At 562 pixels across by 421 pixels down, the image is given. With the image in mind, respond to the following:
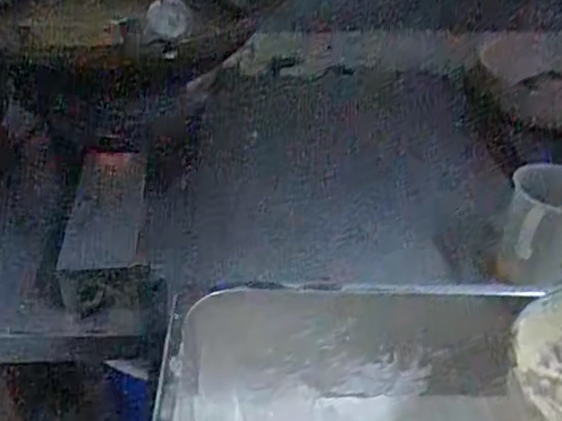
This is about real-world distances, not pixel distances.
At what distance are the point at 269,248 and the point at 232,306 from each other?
311mm

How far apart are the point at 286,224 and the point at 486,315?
1.034 ft

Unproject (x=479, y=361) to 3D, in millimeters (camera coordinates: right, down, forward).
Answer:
(213, 162, 716)

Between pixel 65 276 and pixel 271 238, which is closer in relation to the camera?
pixel 65 276

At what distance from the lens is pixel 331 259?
100.4 cm

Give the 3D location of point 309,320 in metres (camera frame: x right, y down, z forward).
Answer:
(0.028, 0.109, 0.654)

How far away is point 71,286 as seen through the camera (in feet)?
2.48

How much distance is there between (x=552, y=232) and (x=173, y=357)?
1.681 ft

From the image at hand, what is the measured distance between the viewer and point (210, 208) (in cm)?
85.9

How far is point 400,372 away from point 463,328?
0.275 feet

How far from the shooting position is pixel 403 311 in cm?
66.8

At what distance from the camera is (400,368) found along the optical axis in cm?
71.1

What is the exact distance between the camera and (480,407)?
2.420ft

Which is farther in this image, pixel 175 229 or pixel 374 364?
pixel 175 229

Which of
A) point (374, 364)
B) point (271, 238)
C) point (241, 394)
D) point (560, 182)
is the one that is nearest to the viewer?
point (241, 394)

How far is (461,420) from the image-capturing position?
74.7 centimetres

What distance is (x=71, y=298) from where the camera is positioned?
0.77 meters

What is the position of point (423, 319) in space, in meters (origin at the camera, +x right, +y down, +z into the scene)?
(0.145, 0.111, 0.679)

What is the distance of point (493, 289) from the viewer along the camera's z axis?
67.1 centimetres

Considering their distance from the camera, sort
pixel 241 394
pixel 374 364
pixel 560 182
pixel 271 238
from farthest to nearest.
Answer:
pixel 271 238 → pixel 560 182 → pixel 374 364 → pixel 241 394

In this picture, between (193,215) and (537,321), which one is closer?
(537,321)

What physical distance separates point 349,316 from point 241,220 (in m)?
0.27

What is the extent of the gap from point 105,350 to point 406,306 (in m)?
0.36
